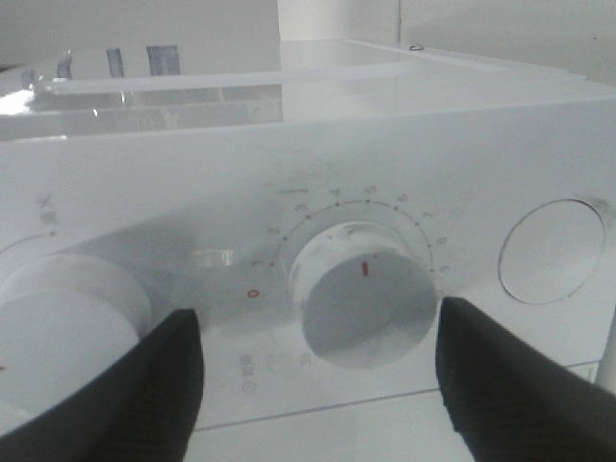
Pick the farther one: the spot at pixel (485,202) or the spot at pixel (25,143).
spot at pixel (485,202)

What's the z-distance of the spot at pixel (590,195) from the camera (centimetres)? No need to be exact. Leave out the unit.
14

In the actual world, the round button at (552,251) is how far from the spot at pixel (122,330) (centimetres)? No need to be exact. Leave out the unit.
12

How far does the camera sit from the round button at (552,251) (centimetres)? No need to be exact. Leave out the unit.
15

